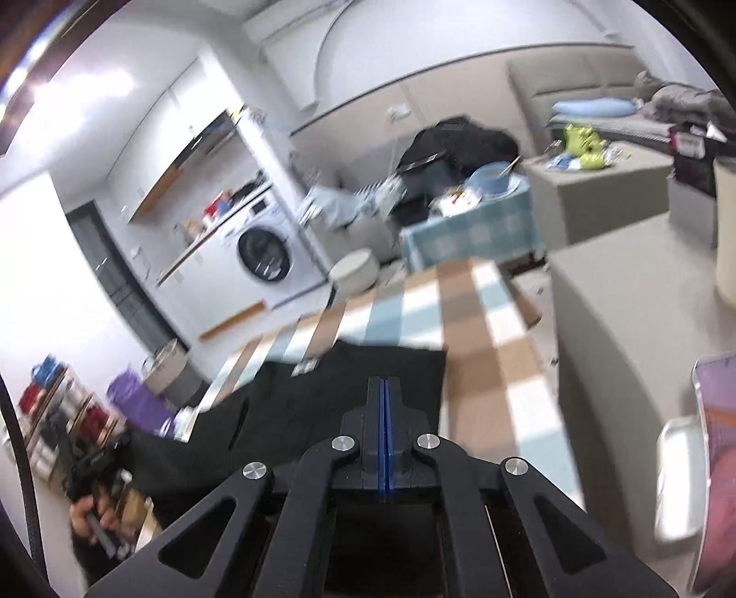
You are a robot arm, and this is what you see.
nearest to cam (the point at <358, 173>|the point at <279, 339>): the point at <279, 339>
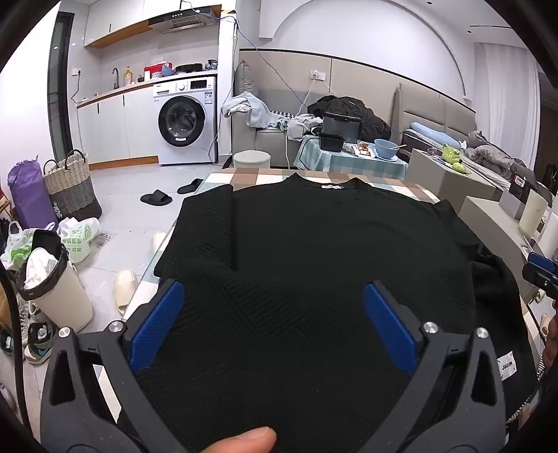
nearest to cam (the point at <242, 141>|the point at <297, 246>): the point at <297, 246>
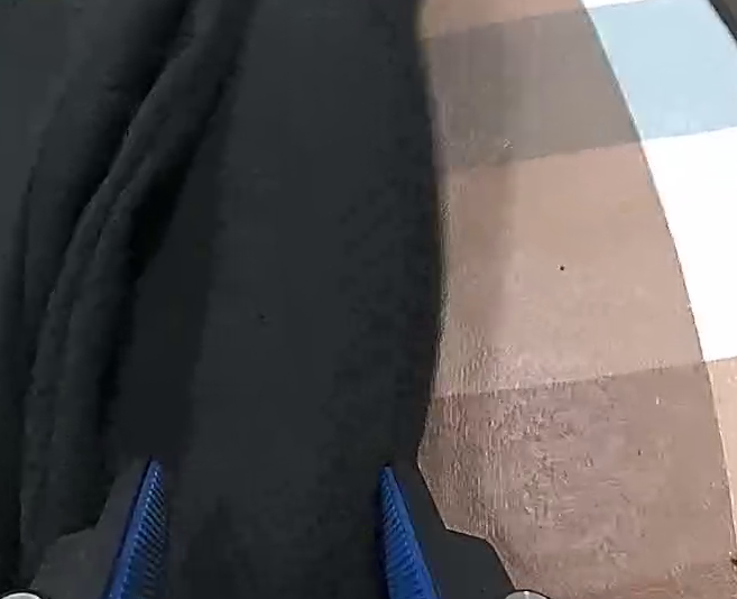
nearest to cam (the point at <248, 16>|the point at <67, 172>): the point at <67, 172>
